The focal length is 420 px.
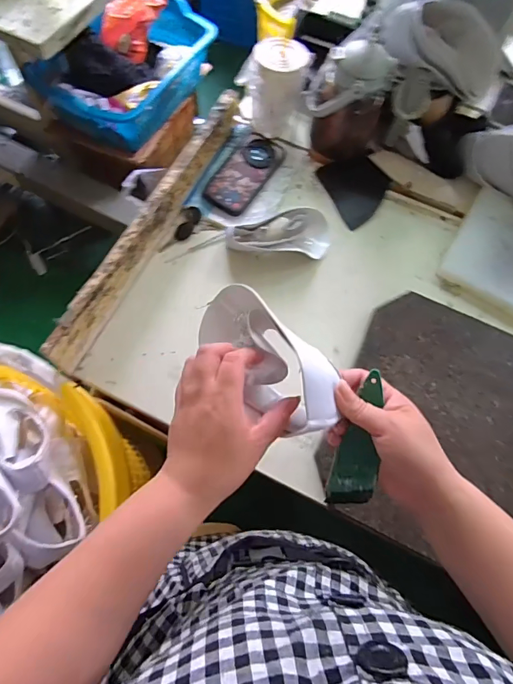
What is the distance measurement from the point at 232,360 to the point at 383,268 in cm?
42.5

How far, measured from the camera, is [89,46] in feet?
3.660

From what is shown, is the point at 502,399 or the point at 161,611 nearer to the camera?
the point at 161,611

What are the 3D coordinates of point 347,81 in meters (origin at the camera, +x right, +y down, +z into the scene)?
(0.138, -0.404, 0.624)

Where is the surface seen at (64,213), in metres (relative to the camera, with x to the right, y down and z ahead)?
(-0.714, -0.483, 1.475)

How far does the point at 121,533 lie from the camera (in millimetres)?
321

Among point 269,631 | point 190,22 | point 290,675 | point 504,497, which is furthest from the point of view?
point 190,22

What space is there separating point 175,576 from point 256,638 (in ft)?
0.782

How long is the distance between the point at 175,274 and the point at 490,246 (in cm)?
50.8

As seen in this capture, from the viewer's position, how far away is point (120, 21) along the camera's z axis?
1.153 metres

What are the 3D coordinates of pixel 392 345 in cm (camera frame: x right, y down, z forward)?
(19.7, 0.1, 62.7)

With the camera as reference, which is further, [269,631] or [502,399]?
[502,399]

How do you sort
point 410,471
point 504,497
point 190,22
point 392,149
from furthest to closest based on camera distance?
point 190,22 > point 392,149 > point 504,497 > point 410,471

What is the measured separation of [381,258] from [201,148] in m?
0.344

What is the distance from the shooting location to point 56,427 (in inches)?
26.35

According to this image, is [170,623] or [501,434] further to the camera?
[501,434]

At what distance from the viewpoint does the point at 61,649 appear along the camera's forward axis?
296 millimetres

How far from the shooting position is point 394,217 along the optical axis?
717mm

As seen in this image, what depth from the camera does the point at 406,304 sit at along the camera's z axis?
2.140 ft

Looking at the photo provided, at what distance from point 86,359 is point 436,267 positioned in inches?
22.44

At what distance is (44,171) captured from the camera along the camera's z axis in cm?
132.3

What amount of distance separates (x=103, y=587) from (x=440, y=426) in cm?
46.4

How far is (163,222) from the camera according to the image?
651 millimetres
